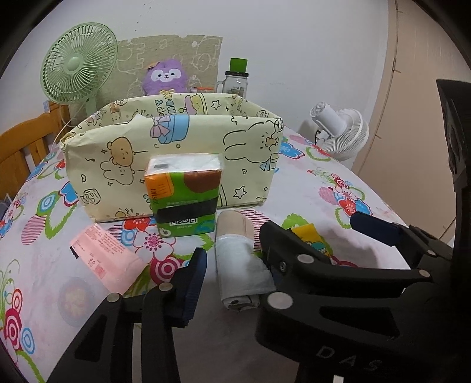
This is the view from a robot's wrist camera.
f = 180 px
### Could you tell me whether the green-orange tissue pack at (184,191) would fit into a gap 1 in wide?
No

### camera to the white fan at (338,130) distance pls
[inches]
Estimated at 25.4 in.

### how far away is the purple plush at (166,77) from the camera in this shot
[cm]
I'd estimate 39.3 cm.

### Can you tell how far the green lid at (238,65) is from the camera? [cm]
Roughly 41.6 cm.

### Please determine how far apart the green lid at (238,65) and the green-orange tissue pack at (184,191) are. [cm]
Around 50.1 cm, point to point.

